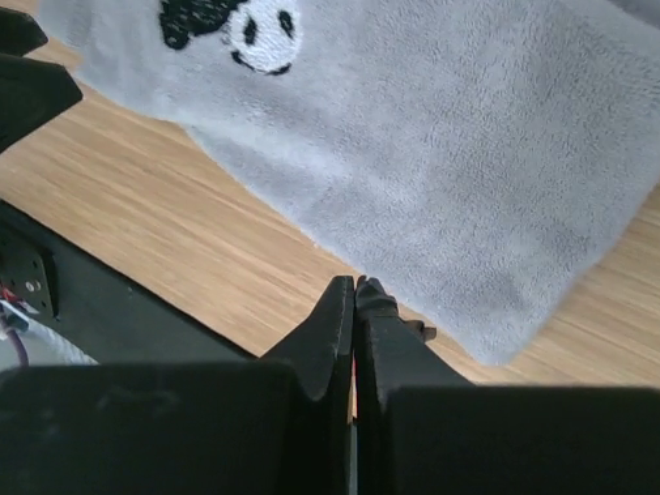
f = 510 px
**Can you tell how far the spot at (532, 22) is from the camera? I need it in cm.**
14.1 centimetres.

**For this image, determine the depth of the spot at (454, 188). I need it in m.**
0.179 metres.

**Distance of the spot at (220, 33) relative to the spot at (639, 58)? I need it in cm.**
15.1 centimetres.

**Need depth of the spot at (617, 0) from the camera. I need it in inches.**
5.3 inches.

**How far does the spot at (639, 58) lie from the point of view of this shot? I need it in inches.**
5.2 inches.

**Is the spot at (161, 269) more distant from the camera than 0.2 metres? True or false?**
True.

